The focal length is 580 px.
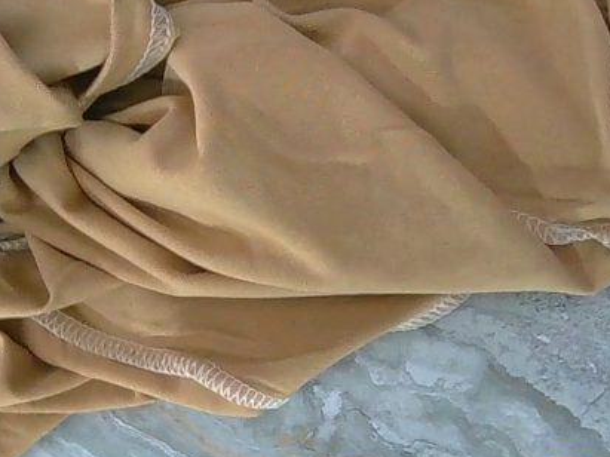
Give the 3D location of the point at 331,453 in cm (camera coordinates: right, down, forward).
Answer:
(0.8, 7.1, 17.8)

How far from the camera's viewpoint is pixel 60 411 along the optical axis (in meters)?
0.188

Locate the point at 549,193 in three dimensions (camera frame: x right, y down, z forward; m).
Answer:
(0.072, -0.010, 0.171)

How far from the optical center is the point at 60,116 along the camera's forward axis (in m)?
0.155

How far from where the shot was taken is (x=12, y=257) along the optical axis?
0.185m

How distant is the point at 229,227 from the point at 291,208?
20mm

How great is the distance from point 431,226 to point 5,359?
0.137 m

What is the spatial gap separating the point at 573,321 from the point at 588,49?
8.0cm

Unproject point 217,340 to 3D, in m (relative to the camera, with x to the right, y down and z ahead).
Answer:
(-0.027, 0.035, 0.178)

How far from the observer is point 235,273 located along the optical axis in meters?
0.162

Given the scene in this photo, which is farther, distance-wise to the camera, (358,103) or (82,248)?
(82,248)

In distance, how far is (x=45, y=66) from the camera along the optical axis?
156mm

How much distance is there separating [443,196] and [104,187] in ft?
0.323

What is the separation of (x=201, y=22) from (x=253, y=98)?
0.030 m

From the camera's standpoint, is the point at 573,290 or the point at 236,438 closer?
the point at 573,290

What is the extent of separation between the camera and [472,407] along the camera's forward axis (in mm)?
172

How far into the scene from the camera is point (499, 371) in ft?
0.566

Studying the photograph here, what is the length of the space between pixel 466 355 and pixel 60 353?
130 mm

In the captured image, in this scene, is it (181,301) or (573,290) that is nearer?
(573,290)

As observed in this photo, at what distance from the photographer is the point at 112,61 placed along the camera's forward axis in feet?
0.502

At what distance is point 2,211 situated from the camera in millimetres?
183
